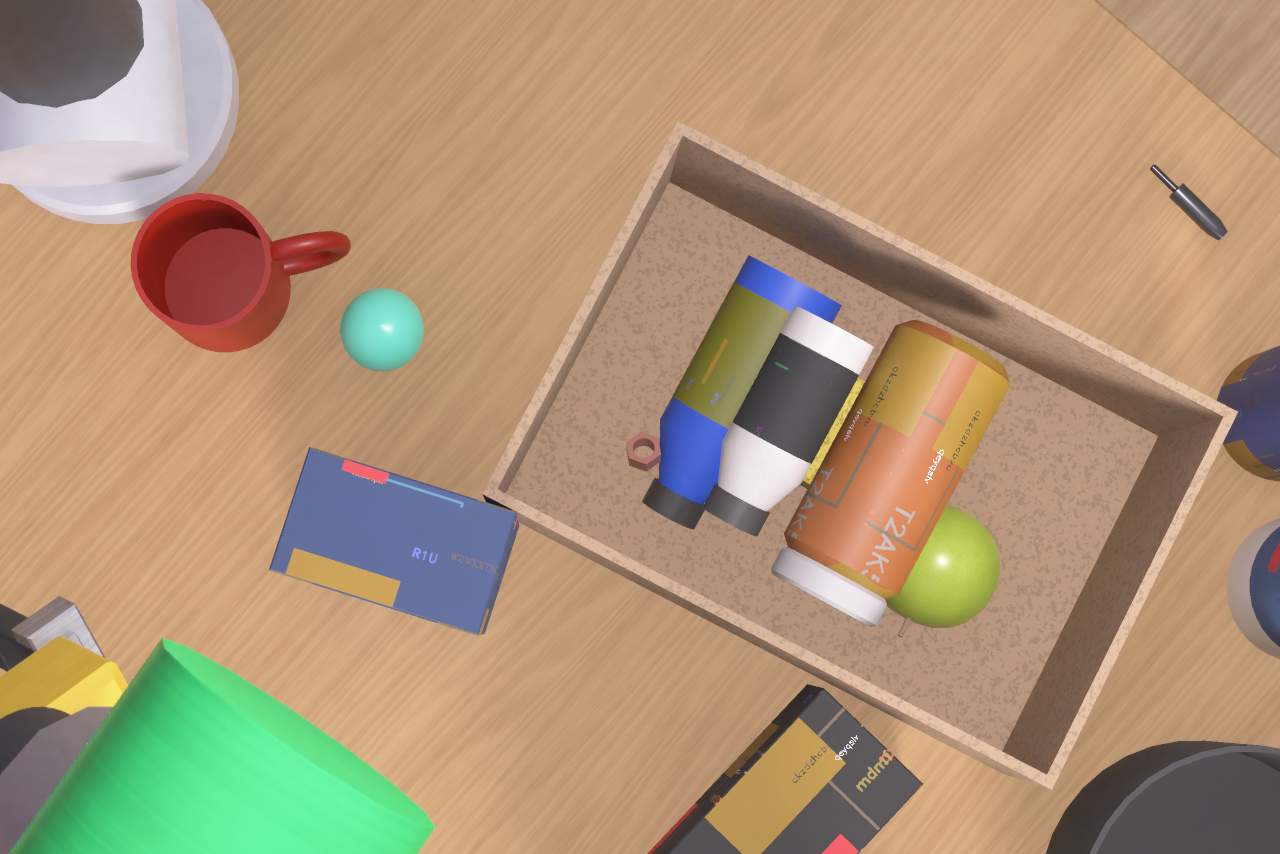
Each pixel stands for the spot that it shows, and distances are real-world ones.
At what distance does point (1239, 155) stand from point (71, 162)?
60.5 centimetres

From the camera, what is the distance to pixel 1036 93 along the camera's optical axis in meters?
1.23

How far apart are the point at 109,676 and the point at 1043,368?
53.7 centimetres

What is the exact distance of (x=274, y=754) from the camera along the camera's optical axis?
0.71 metres

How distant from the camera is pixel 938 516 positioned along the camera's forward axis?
1.11 m

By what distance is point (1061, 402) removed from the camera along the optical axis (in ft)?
3.99

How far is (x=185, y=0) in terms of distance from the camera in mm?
1183

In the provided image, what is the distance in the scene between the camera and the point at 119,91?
1.07 m

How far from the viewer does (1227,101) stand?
6.872 ft

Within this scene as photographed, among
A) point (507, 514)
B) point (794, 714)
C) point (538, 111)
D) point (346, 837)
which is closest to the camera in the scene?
point (346, 837)

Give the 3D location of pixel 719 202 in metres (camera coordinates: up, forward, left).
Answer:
(0.117, 1.204, -0.041)

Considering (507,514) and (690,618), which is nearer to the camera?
(507,514)

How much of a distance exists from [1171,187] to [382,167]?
1.365 ft

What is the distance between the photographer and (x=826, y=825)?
1.12 m

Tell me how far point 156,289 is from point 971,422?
0.41 meters

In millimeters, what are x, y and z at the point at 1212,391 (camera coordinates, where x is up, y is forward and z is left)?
(19, 1224, -302)

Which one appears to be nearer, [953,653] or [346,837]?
[346,837]
